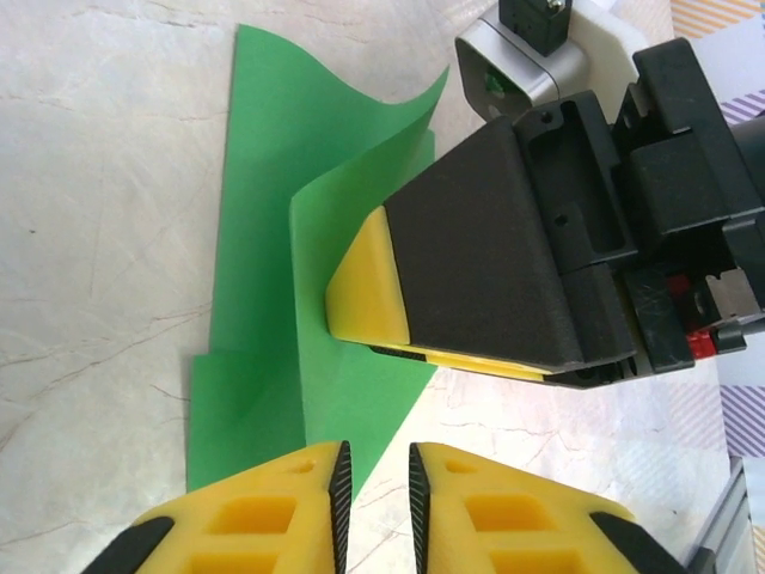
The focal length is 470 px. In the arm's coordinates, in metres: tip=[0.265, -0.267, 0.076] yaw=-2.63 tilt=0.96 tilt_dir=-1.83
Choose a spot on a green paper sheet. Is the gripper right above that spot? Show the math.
Green paper sheet: at (275, 391)
Spot straight below the gripper: (233, 438)
Offset right in the image ≈ 0.012 m
Offset up in the image ≈ 0.013 m
Image right, in the arm's axes = (cos(yaw), sin(yaw)) = (cos(-2.63), sin(-2.63)) = (-0.872, -0.490)
Image up, in the arm's axes = (-sin(yaw), cos(yaw)) = (0.490, -0.872)
Move = offset right · image right + offset up · image up = 0.012 · (-0.872, -0.490) + 0.013 · (0.490, -0.872) = (-0.004, -0.017) m
Target = tip + move = (0.265, -0.267) + (-0.004, -0.017) = (0.261, -0.284) m
Length of the move = √((-0.004)² + (-0.017)²) = 0.017 m
Lined up (within 0.02 m)? 0.017 < 0.02, so yes
